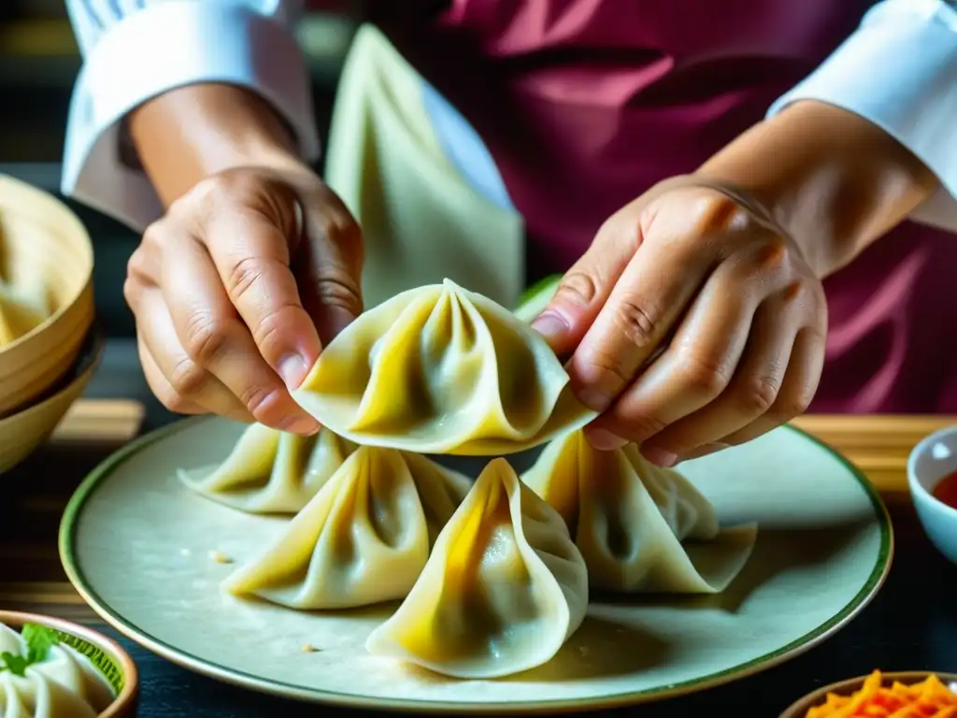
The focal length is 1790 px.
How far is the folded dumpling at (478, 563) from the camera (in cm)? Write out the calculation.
Endpoints: (505, 460), (373, 654)
Real span ≈ 7.1 cm
Apparent span = √((505 − 373)² + (654 − 460)²) = 235 px
Depth = focal length × real span ÷ apparent span = 1790 × 7.1 ÷ 235 = 54.1 cm
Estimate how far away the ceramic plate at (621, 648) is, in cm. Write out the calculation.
Endpoints: (62, 559), (888, 575)
Real span ≈ 25.8 cm
Apparent span = √((888 − 62)² + (575 − 559)²) = 826 px
Depth = focal length × real span ÷ apparent span = 1790 × 25.8 ÷ 826 = 55.9 cm
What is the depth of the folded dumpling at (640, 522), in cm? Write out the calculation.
Endpoints: (535, 463), (725, 588)
Real span ≈ 7.7 cm
Apparent span = √((725 − 535)² + (588 − 463)²) = 227 px
Depth = focal length × real span ÷ apparent span = 1790 × 7.7 ÷ 227 = 60.7 cm
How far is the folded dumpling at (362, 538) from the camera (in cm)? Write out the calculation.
Endpoints: (224, 587), (471, 482)
Real span ≈ 8.7 cm
Apparent span = √((471 − 224)² + (587 − 482)²) = 268 px
Depth = focal length × real span ÷ apparent span = 1790 × 8.7 ÷ 268 = 58.1 cm
